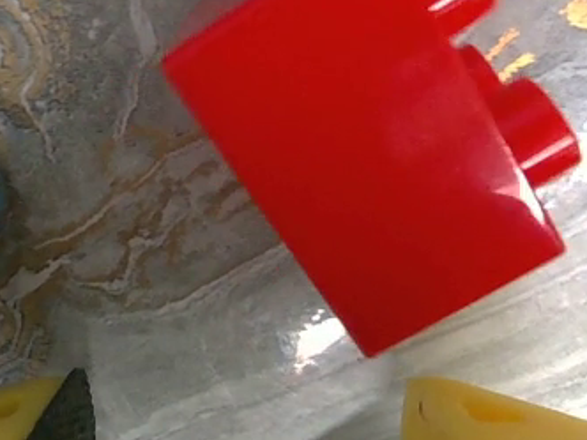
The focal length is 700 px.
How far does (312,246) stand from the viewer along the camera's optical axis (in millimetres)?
63

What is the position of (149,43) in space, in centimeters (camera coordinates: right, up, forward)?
(-1.7, 2.1, 8.0)

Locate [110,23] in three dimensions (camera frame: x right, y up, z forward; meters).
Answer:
(-0.022, 0.023, 0.079)

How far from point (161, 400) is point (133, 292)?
0.018m

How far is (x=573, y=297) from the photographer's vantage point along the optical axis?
98mm

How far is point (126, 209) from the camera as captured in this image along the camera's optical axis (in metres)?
0.089

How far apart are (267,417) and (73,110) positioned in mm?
53

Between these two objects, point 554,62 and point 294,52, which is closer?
point 294,52

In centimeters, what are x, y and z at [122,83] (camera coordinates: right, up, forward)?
(-2.1, 1.7, 8.2)

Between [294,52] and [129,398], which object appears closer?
[294,52]

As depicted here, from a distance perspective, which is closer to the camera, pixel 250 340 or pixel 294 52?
pixel 294 52

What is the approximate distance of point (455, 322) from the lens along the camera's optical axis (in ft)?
0.325

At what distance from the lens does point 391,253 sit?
0.205ft

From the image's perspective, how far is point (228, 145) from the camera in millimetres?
59

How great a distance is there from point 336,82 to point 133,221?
0.145 ft

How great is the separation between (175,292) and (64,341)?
0.018m

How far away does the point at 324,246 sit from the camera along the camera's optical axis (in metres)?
0.062

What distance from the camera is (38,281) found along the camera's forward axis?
93 millimetres

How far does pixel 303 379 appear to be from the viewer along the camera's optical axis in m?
0.102
